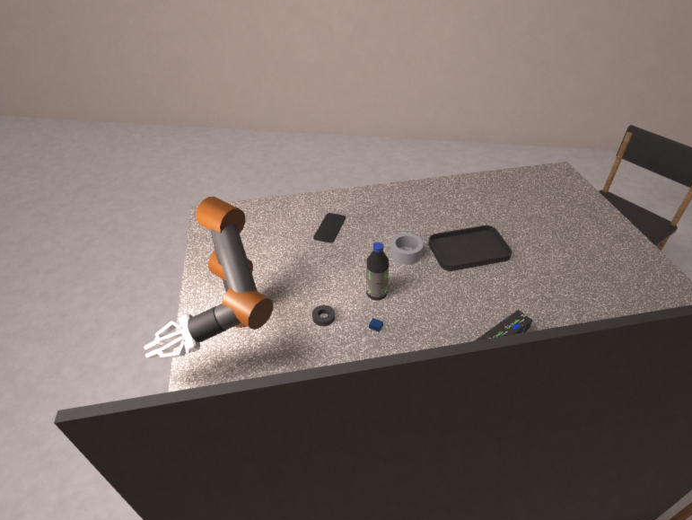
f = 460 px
larger camera distance the spot at pixel 350,363 or the phone seen at 329,227	the phone seen at 329,227
depth at the tray seen at 469,248	1.55 metres
est. distance the phone seen at 329,227 to the spot at pixel 402,253	0.31 metres
estimated 3D distance, the spot at pixel 635,206 to the tray seen at 469,248	1.49 metres
depth at the spot at pixel 635,206	2.46 metres
depth of the spot at pixel 496,237	1.59 metres
distance the spot at pixel 230,312 to the spot at pixel 496,237	0.98 metres
